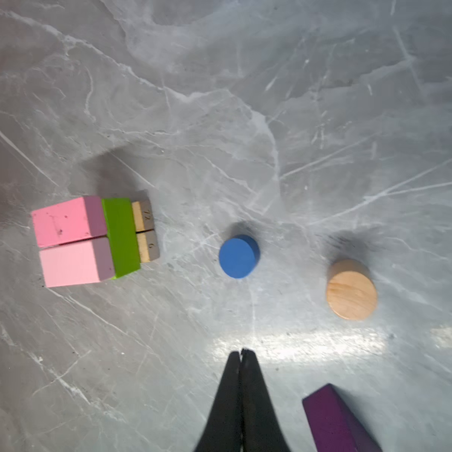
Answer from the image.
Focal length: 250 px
1. What depth does the camera see the tan cylinder near (351, 289) at?
Close to 15.5 centimetres.
2. Would a ruler show the blue cylinder near (238, 256) as wider than 7 centimetres? Yes or no?
no
3. Find the real distance, not the image one, between the tan cylinder near (351, 289) and the blue cylinder near (238, 256).
That's roughly 8.1 centimetres.
4. Please tell me the depth of the lime-green bar as seen from the camera.
Somewhere near 20.8 centimetres.
